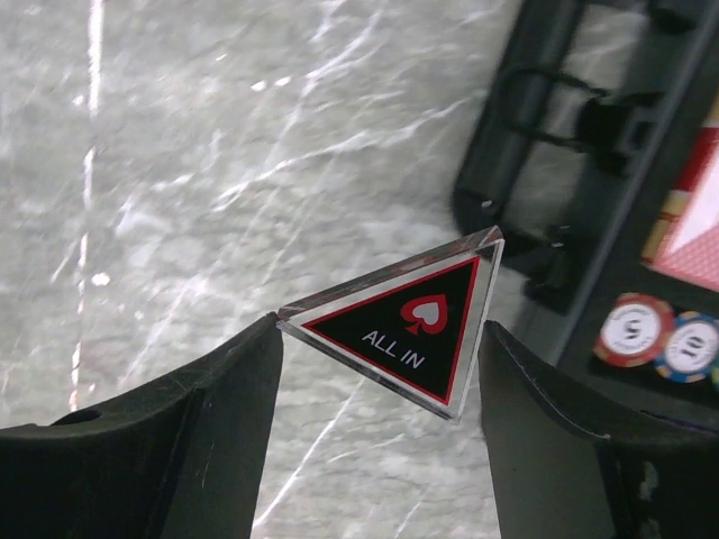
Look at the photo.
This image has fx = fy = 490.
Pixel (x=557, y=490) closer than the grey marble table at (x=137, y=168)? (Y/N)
Y
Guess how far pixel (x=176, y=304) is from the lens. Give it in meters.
0.252 m from the camera.
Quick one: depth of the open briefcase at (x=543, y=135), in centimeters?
That's 20.5 cm.
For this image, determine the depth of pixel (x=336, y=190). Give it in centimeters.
It's 23.6 cm away.
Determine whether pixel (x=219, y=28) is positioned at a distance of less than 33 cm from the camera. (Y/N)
Y
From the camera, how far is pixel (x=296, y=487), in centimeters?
Close to 28.9 cm.
